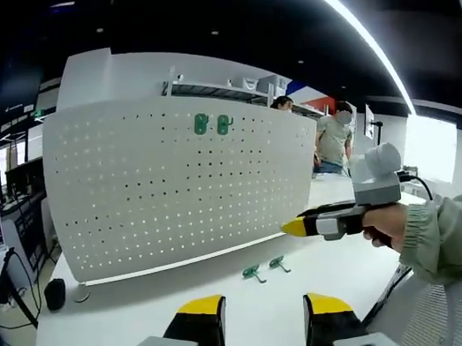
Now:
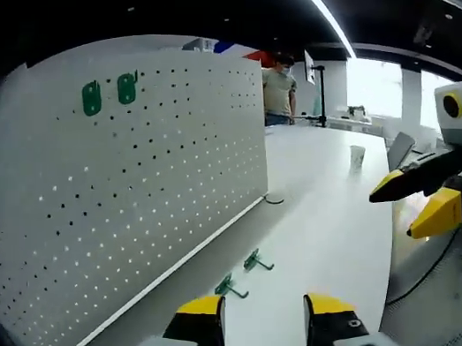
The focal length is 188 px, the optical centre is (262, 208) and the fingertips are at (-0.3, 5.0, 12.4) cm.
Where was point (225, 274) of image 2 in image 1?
[254, 264]
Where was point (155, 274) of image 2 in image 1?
[195, 254]
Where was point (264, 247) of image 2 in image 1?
[288, 258]
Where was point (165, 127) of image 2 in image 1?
[242, 156]
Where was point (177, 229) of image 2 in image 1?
[223, 228]
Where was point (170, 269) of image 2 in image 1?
[209, 255]
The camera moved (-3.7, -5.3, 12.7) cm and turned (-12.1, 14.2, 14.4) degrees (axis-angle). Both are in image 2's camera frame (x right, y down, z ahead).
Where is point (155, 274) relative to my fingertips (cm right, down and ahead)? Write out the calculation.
Same point in image 1: (195, 254)
Lens distortion: too large to triangulate
Depth by eye: about 27.6 cm
Right of the camera: about -18.8 cm
Down from the camera: about 11.7 cm
Offset = (right, down, depth) - fingertips = (-18.8, 11.7, 27.6) - (-0.3, 5.0, 12.4) = (-18.5, 6.7, 15.2) cm
Between the fingers? no
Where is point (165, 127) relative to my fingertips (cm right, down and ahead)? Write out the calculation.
Same point in image 1: (242, 156)
Lens distortion: too large to triangulate
Depth by eye: about 23.0 cm
Right of the camera: about -14.3 cm
Down from the camera: about -11.9 cm
Offset = (right, down, depth) - fingertips = (-14.3, -11.9, 23.0) - (-0.3, 5.0, 12.4) = (-14.0, -16.9, 10.6) cm
Between the fingers? no
